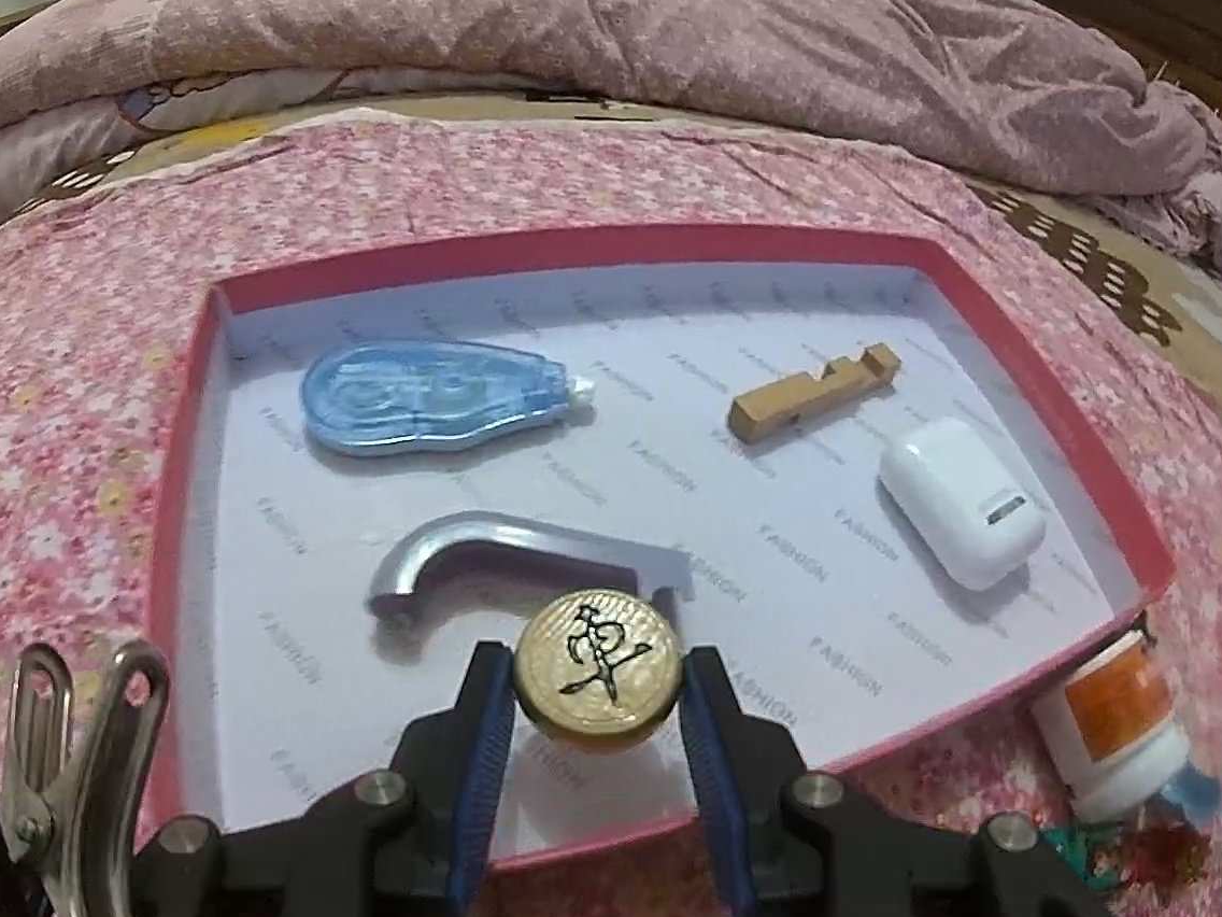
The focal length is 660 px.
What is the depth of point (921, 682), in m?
0.16
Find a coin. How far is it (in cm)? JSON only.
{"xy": [596, 660], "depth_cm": 11.6}
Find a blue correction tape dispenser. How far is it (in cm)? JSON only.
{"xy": [375, 397], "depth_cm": 17.9}
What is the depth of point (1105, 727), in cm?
12.4
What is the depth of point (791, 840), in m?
0.07
